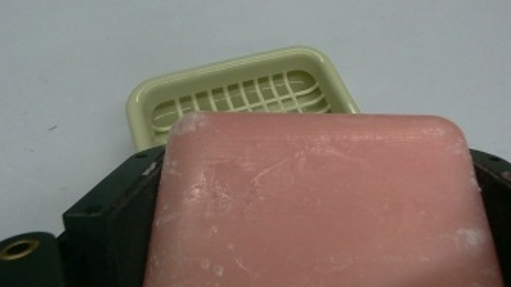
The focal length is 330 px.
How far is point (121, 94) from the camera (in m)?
0.214
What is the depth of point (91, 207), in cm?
6.2
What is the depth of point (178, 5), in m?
0.255
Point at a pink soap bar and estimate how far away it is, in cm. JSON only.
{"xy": [324, 221], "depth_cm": 6.5}
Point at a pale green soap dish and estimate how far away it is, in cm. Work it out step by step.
Pixel: (240, 94)
Edges: (126, 114), (339, 76)
Span in the image = sqrt((339 - 126)^2 + (114 - 76)^2) = 216 px
Real span: about 12.3 cm
Distance = focal length * real span / span in the image = 330 * 12.3 / 216 = 18.8 cm
